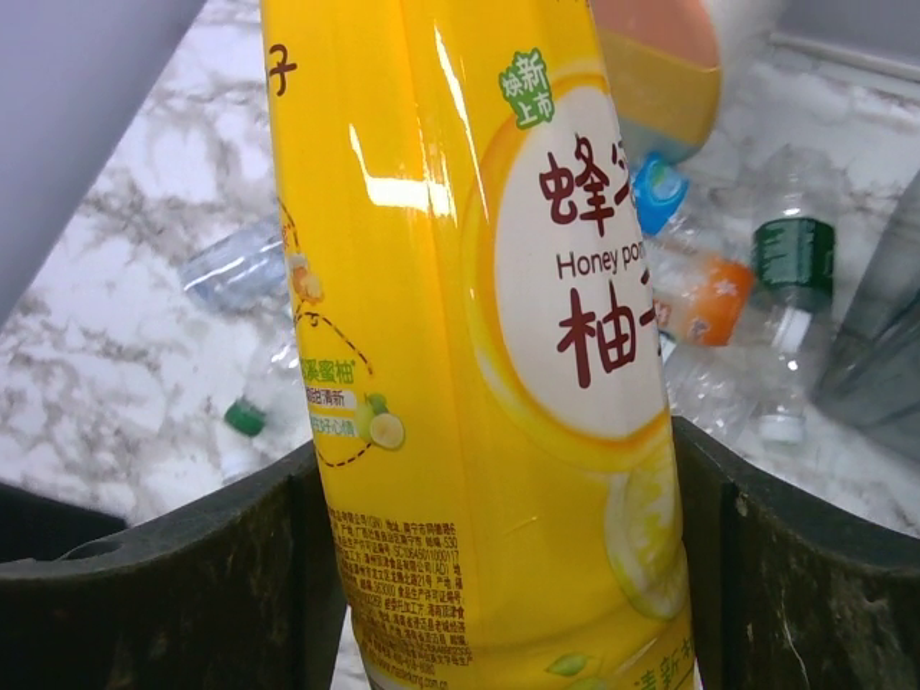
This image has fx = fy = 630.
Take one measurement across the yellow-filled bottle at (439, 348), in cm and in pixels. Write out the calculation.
Real span: about 5.6 cm
Edge pixels: (302, 367), (654, 320)
Span in pixels = sqrt((654 - 302)^2 + (367 - 320)^2) = 355 px
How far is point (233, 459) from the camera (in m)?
0.54
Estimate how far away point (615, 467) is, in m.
0.10
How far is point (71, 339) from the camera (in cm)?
59.9
